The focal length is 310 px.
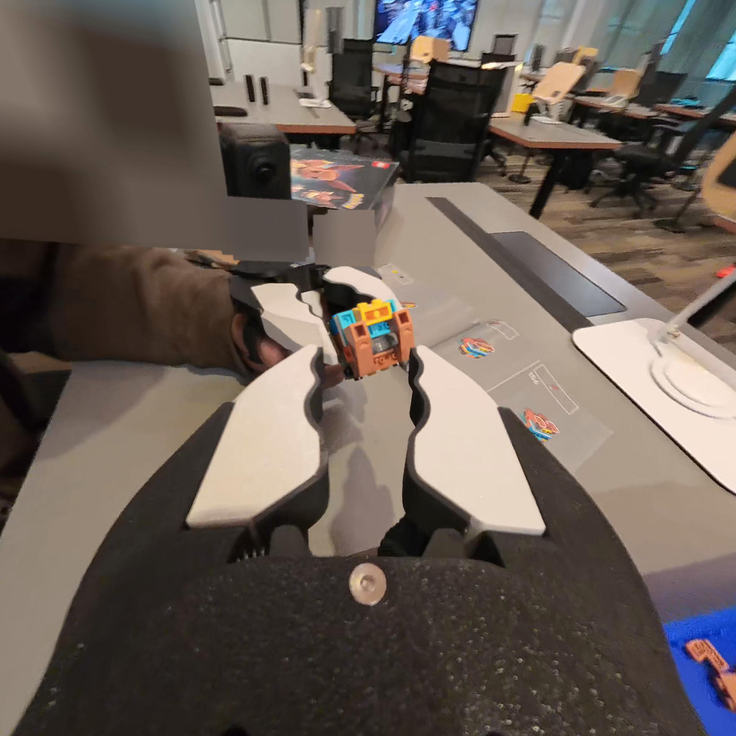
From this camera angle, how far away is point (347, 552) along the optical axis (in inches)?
8.61

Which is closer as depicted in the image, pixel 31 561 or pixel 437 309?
pixel 31 561

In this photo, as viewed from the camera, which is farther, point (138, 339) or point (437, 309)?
point (437, 309)

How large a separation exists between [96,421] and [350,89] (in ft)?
14.52

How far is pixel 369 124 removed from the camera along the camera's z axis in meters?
4.39

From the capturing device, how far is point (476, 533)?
0.06 meters

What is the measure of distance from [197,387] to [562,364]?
402 millimetres

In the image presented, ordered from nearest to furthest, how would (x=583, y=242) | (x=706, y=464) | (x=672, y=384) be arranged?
(x=706, y=464) → (x=672, y=384) → (x=583, y=242)

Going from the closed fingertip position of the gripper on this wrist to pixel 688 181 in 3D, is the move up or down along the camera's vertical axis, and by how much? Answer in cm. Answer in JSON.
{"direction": "up", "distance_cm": 233.0}

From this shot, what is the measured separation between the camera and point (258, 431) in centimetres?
8.3

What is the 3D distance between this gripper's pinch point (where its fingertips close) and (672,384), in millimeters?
391

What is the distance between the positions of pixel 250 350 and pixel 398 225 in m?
0.46

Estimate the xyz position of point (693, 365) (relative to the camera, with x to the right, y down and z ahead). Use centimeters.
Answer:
(38.1, -0.2, 36.2)

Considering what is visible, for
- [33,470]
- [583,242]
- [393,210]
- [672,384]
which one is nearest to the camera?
[33,470]

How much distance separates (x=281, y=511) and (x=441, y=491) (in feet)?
0.11

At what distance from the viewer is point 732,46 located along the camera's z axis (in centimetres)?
428.3

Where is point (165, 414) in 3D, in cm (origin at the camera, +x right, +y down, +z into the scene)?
(-18.5, 4.2, 28.1)

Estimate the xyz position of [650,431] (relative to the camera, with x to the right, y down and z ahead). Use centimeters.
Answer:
(28.1, 6.3, 30.8)

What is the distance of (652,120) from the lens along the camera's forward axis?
2984 mm

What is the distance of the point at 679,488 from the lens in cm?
26.9

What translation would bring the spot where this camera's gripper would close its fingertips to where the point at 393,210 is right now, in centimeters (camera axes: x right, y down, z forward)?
(5.2, -31.1, 48.3)

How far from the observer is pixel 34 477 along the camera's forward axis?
236 millimetres

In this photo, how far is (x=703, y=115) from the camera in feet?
9.40

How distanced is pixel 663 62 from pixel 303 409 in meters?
8.05

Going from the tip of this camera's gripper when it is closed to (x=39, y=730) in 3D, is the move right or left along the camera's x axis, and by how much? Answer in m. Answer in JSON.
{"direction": "left", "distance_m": 0.041}

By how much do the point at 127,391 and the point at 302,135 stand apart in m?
1.78

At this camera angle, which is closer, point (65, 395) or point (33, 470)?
point (33, 470)
